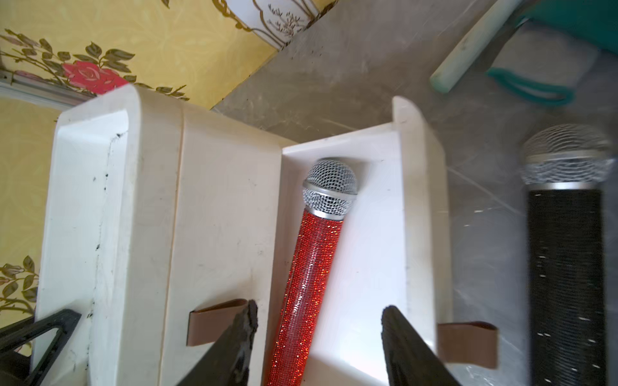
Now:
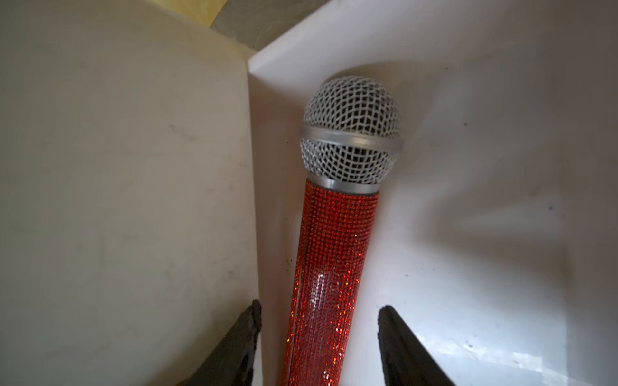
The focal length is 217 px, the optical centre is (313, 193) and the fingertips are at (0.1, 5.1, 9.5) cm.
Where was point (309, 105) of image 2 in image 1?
[309, 172]
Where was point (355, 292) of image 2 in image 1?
[326, 279]
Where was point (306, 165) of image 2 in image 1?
[305, 201]
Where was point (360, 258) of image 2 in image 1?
[330, 258]
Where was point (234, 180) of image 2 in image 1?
[269, 205]
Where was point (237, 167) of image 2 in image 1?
[271, 198]
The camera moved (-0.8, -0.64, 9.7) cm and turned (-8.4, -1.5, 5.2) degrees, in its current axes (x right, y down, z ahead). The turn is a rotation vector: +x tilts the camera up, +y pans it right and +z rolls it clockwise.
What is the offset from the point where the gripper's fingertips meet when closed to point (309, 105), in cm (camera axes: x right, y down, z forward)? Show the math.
Match in image 1: (309, 172)
Lens distortion: small, but non-square pixels can throw off triangulation
Estimated depth ≈ 11.0 cm
Right of the camera ≈ -0.2 cm
Down from the camera ≈ -4.2 cm
Offset = (right, down, depth) - fingertips = (-0.2, -4.2, 11.0) - (0.1, 5.1, 9.5) = (-0.3, -9.3, 1.5) cm
Would the fingertips close on that exact spot? no
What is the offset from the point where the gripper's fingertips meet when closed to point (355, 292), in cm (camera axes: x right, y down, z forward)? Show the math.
Match in image 1: (326, 279)
Lens distortion: small
Without the rotation = (326, 279) rotated by (8.4, 1.5, -5.2) degrees = (337, 242)
Parallax in y = 242 - 292 = -50 px
Pixels from centre = 242 - 193 = 49 px
Depth = (focal length * move down - pixels from centre * move ahead) / parallax = (217 * (-0.64) - 49 * 9.7) / (-50) = (-138.88 - 475.3) / (-50) = -614.18 / (-50) = 12.3 cm
Right of the camera ≈ 2.4 cm
Down from the camera ≈ 5.2 cm
Offset = (right, down, depth) - fingertips = (2.4, 5.2, 12.3) - (0.1, 5.1, 9.5) = (2.3, 0.1, 2.8) cm
Would the fingertips close on that exact spot? no
